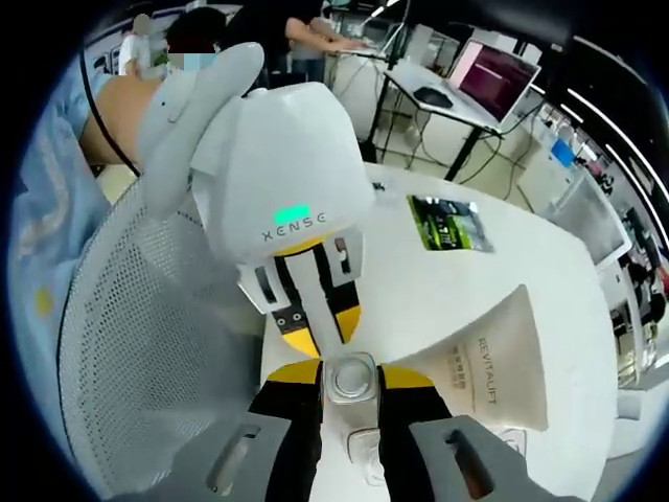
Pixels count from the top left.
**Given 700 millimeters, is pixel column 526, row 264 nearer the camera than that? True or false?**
True

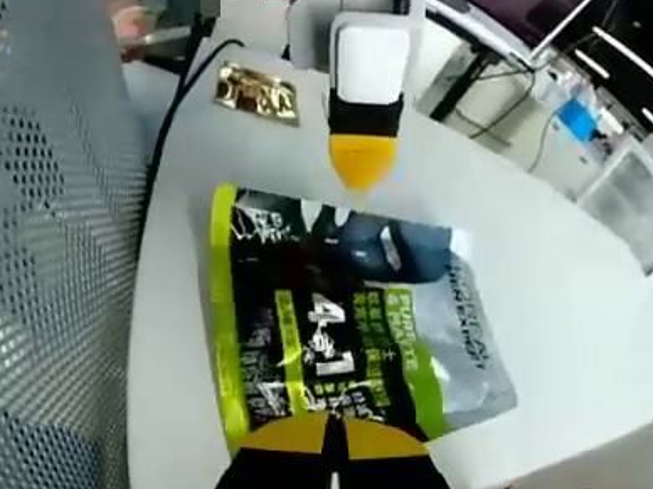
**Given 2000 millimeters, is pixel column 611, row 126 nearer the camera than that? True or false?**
False

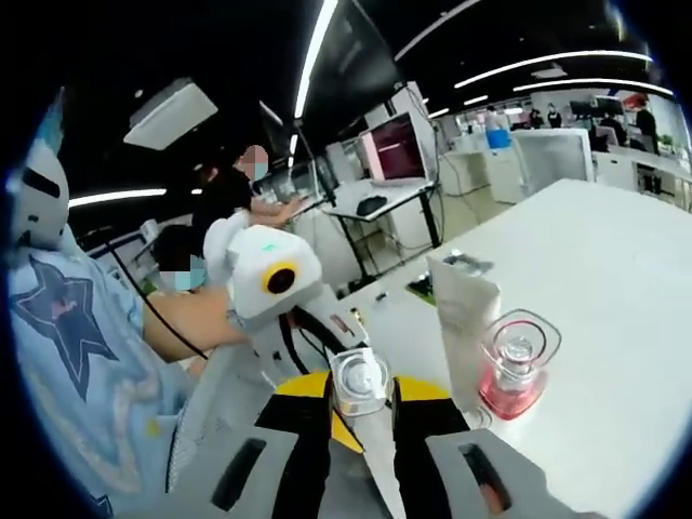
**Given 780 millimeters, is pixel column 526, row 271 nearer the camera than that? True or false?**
True

